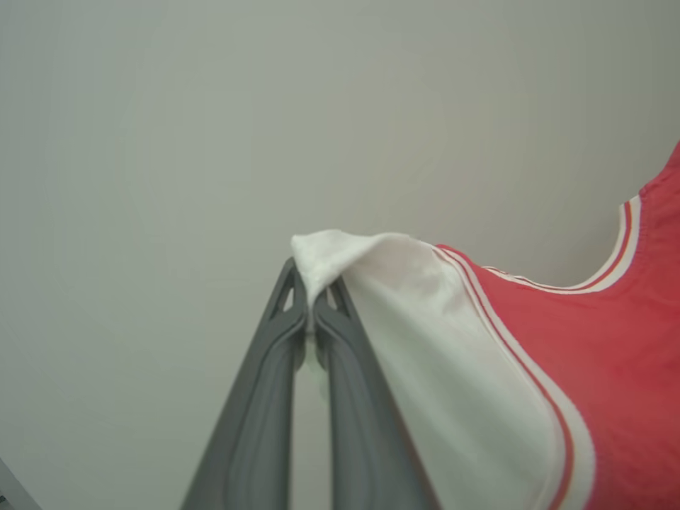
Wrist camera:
What distance is pixel x=167, y=21 from the camera at?
12 inches
Let me check the distance from pixel x=100, y=404 to pixel x=375, y=89.
16 inches
Which of these two is further from the camera: pixel x=100, y=404, pixel x=224, y=110?
pixel x=224, y=110
